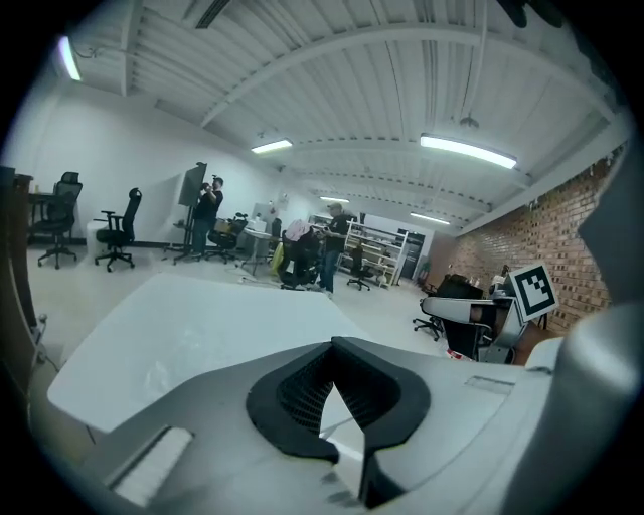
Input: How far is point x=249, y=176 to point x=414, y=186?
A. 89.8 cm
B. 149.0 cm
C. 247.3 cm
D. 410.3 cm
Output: D
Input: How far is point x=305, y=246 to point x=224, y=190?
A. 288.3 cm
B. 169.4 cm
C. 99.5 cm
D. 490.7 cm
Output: A
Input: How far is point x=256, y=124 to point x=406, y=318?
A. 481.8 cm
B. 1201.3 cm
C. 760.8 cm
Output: A
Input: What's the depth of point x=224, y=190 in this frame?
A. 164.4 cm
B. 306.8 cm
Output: B
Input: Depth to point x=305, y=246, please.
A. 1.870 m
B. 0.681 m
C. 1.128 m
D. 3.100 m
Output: A
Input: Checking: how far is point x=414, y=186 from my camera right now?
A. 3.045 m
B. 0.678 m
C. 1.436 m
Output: A
